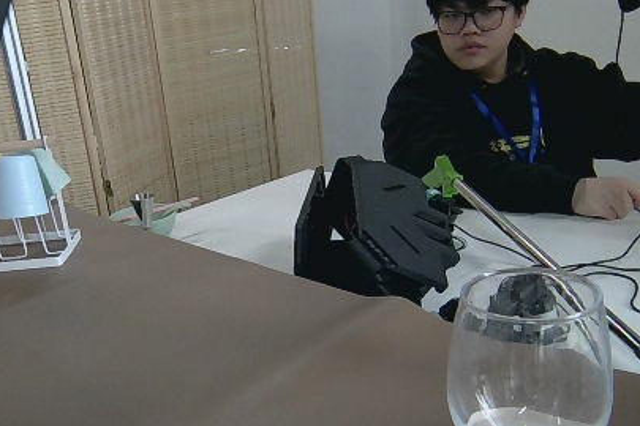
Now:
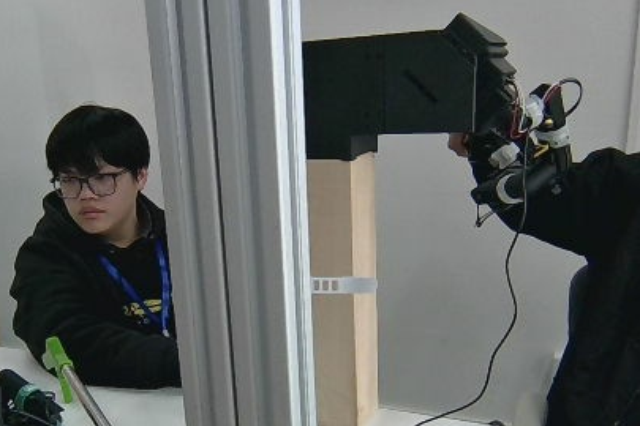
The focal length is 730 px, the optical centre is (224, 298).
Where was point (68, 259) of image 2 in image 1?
[442, 94]
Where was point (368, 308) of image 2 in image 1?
out of view
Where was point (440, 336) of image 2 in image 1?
out of view
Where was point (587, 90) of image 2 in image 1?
out of view
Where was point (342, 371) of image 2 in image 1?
out of view
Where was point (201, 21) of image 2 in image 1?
out of view
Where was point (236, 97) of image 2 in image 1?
out of view
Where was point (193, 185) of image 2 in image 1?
out of view
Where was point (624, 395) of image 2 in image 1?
out of view
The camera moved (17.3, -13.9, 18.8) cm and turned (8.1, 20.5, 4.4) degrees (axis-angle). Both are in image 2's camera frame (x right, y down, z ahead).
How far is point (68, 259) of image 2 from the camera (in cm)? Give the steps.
Same point in image 1: (442, 94)
Lens distortion: small
Corrected for the turn = (442, 94) rotated by (-8.1, -20.5, -4.4) degrees = (161, 203)
Disparity in x = 161 - 68 = 93 px
Pixels from centre = 161 - 224 = -63 px
Depth = (focal length * move right - pixels from centre * move ahead) / disparity = (730 * 17.3 - (-63) * 18.8) / 93 = (12629 - (-1184.4)) / 93 = 13813.4 / 93 = 148.5 cm
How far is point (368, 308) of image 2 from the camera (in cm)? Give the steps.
Same point in image 1: out of view, so can't triangulate
Depth by eye ~ 105.9 cm
